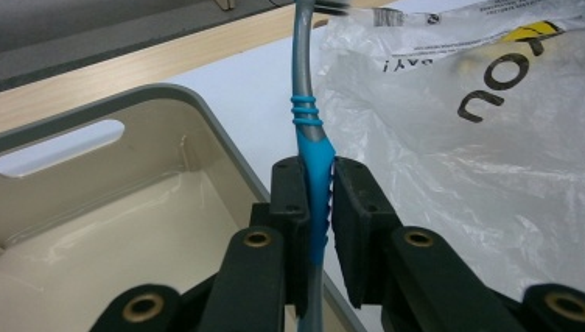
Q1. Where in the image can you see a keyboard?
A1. not in the image

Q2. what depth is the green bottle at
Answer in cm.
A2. green bottle not found

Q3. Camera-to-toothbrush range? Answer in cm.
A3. approximately 8.8 centimeters

